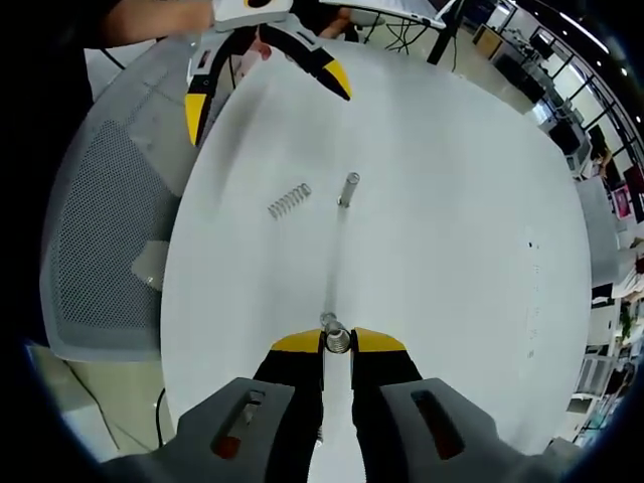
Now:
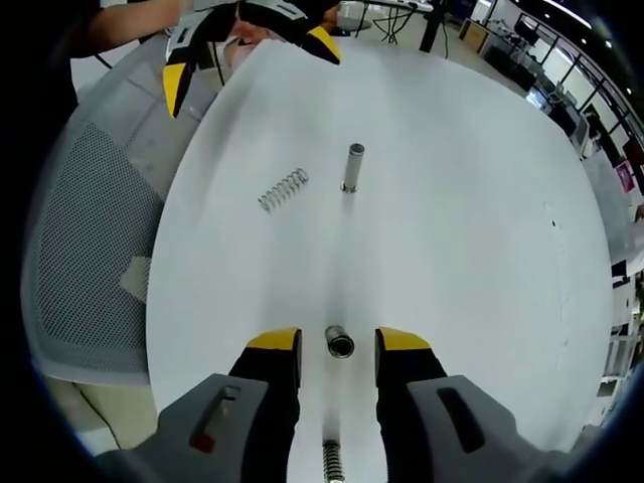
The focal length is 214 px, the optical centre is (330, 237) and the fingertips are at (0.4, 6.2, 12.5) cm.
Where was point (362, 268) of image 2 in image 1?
[351, 275]
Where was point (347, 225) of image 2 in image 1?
[343, 236]
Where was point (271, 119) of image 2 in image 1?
[281, 132]
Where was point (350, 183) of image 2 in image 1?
[345, 199]
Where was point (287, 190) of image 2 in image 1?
[292, 201]
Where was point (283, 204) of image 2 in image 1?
[288, 213]
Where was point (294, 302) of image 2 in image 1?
[294, 301]
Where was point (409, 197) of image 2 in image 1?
[396, 213]
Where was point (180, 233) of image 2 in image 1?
[196, 233]
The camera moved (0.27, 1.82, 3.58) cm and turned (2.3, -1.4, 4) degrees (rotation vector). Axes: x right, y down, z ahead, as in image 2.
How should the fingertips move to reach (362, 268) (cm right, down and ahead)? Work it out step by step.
In image 1: (351, 275)
Lens distortion: too large to triangulate
Depth by eye ≈ 18.0 cm
Right of the camera = (x - centre x) * depth / focal length = (362 - 330) * 18.0 / 214 = 2.7 cm
Down from the camera = (y - centre y) * depth / focal length = (268 - 237) * 18.0 / 214 = 2.6 cm
Offset = (right, down, depth) - fingertips = (2.7, 2.6, 18.0) - (0.4, 6.2, 12.5) = (2.3, -3.6, 5.5) cm
If I closed now, would that point be between the fingertips? no
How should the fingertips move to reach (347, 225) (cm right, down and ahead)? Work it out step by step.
In image 1: (343, 236)
Lens distortion: small
Without the rotation = (343, 236) rotated by (-2.3, 1.4, -4) degrees = (348, 244)
Parallax in y = 244 - 225 = 19 px
Pixels from centre = 244 - 237 = 7 px
Depth = (focal length * move down - pixels from centre * move ahead) / parallax = (214 * 1.82 - 7 * 3.58) / 19 = (389.48 - 25.06) / 19 = 364.42 / 19 = 19.2 cm
Right of the camera = (x - centre x) * depth / focal length = (347 - 330) * 19.2 / 214 = 1.5 cm
Down from the camera = (y - centre y) * depth / focal length = (225 - 237) * 19.2 / 214 = -1.1 cm
Offset = (right, down, depth) - fingertips = (1.5, -1.1, 19.2) - (0.4, 6.2, 12.5) = (1.1, -7.3, 6.7) cm
If I closed now, would that point be between the fingertips? no
